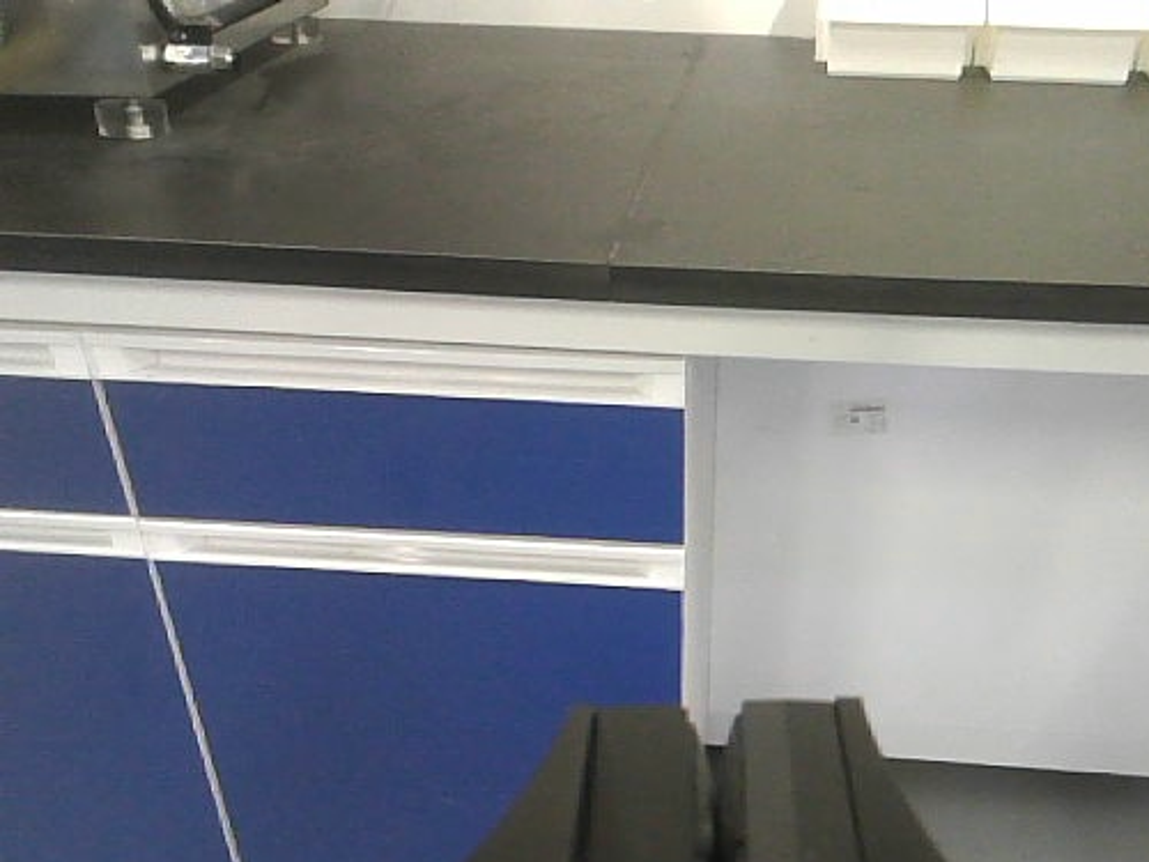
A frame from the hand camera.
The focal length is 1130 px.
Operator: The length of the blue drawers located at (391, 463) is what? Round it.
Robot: About 38 cm.
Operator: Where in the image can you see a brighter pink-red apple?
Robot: Not found.
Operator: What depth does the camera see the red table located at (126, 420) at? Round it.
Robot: Not in view.
